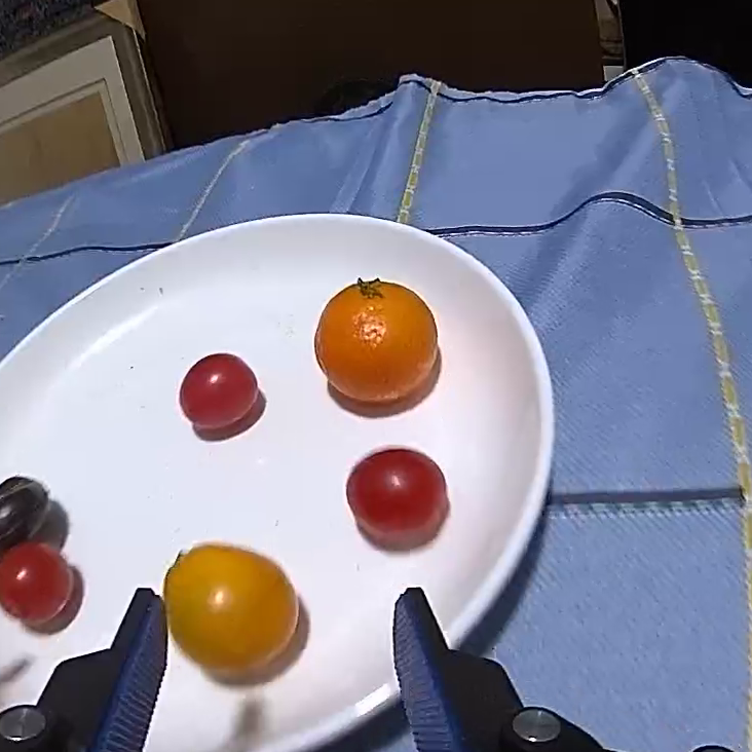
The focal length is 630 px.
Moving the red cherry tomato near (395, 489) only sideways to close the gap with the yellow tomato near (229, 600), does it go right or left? left
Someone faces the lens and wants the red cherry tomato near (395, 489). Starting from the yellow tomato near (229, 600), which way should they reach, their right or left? left
